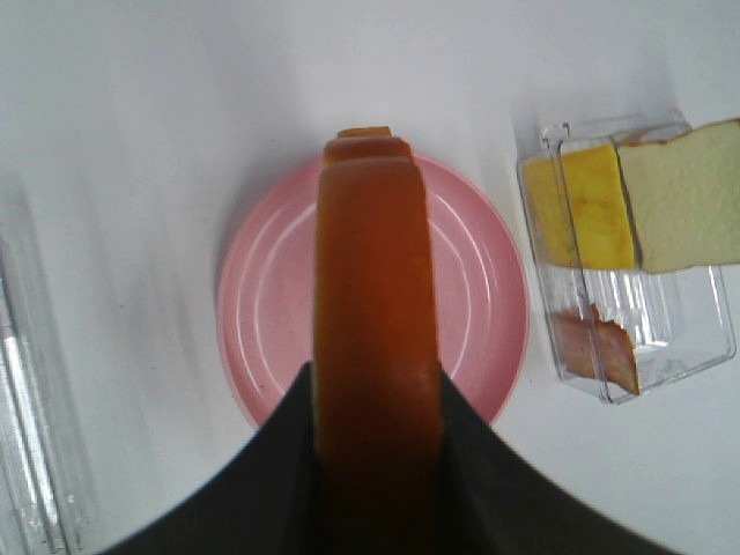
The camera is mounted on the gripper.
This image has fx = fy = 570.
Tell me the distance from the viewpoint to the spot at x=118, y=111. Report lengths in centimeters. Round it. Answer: Approx. 33 cm
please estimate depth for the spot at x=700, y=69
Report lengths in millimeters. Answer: Approx. 514 mm
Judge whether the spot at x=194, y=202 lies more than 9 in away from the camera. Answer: Yes
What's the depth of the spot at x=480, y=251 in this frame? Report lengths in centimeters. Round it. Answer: Approx. 40 cm
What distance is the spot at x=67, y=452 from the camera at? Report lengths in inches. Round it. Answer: Approx. 12 in
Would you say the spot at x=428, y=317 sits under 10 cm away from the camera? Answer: Yes
